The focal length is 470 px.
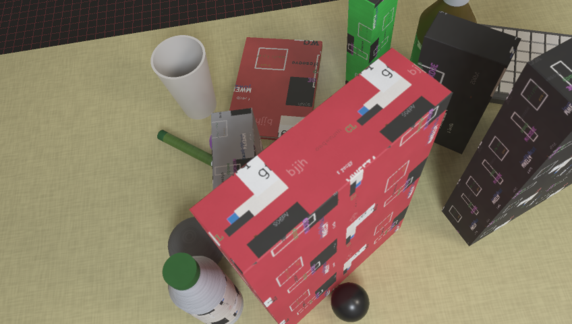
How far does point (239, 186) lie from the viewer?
302 mm

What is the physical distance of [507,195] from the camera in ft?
1.396

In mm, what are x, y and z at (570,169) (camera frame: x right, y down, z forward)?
(284, 8, 467)

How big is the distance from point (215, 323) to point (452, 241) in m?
0.292

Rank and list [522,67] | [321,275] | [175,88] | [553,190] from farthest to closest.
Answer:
[522,67]
[175,88]
[553,190]
[321,275]

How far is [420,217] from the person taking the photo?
577 millimetres

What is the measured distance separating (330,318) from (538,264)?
0.815 ft

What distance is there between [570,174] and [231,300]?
0.385m

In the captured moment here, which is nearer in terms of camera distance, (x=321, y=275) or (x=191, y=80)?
(x=321, y=275)

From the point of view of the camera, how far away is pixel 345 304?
49.9cm

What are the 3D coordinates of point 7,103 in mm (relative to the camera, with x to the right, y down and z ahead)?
(-429, -90, 718)

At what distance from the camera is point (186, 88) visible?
1.946 ft

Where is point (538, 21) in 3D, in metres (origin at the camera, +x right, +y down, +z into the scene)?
(0.377, -0.210, 0.697)

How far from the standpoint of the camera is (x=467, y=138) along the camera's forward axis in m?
0.574

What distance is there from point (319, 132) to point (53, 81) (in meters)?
0.576

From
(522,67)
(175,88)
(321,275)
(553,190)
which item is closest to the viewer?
(321,275)

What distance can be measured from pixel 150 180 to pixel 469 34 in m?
0.431

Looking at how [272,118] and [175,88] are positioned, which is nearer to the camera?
[175,88]

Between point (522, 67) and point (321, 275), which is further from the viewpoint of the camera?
point (522, 67)

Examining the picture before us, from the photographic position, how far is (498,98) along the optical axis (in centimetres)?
62.8

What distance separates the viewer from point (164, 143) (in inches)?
25.96

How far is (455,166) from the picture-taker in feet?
1.980

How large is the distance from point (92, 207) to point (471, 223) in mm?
477
